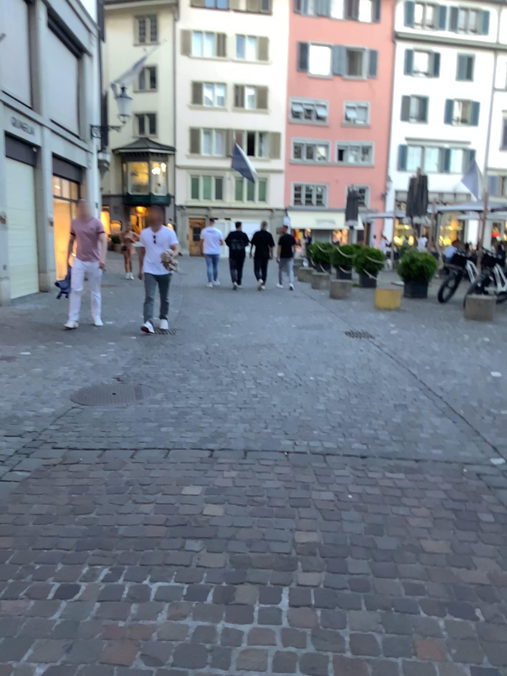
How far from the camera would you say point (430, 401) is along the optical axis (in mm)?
4496

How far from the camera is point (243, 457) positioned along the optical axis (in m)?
3.33

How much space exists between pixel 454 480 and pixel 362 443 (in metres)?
0.68

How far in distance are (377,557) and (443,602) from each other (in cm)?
32

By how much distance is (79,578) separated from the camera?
213 cm

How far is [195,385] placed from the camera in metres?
4.88

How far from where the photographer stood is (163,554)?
7.46 feet

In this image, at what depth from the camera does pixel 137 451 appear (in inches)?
134

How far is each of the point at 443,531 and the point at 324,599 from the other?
0.78 metres

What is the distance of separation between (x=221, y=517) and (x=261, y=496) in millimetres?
291

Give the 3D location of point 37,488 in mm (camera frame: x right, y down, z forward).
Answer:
(-1137, 834, 2941)

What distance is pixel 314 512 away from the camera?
8.66 ft

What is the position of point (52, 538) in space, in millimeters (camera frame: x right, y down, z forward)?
(-870, 907, 2428)

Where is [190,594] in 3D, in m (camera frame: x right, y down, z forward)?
(-0.23, 0.96, 2.02)

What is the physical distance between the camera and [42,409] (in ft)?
14.0

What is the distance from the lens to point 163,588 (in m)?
2.05
